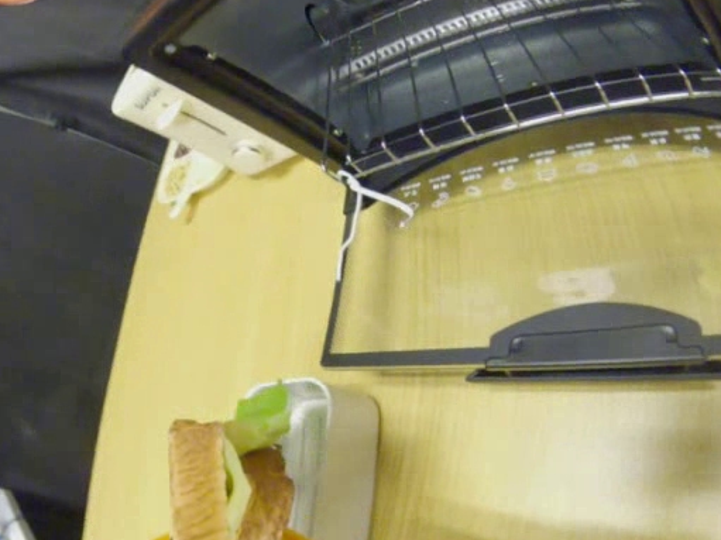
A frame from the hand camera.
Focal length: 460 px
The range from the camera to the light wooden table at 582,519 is 0.16 m.
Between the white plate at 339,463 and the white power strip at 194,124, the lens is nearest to the white plate.
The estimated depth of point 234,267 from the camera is 0.42 m.
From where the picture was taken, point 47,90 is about 0.68 m away.
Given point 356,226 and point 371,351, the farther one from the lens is point 356,226.
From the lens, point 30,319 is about 0.67 m away.
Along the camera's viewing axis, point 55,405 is 0.68 m out.
